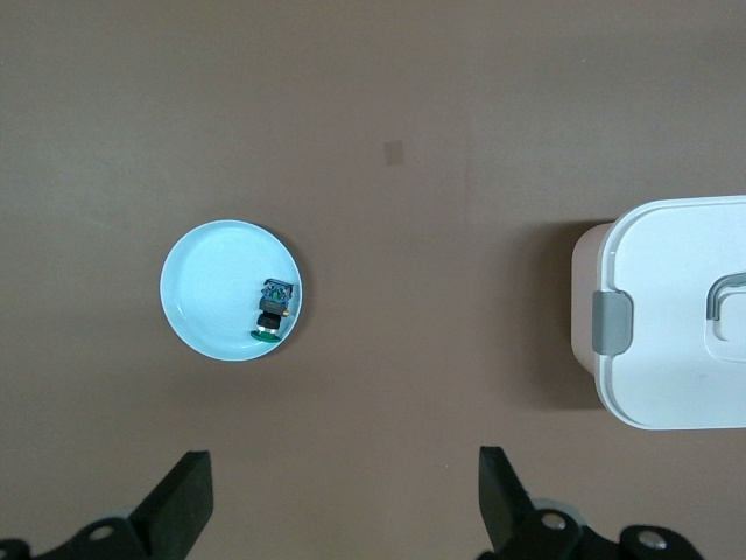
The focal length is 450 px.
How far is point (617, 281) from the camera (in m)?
0.45
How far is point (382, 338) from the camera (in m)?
0.61
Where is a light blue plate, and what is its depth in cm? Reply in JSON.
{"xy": [218, 265], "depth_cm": 59.6}
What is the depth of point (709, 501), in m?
0.64
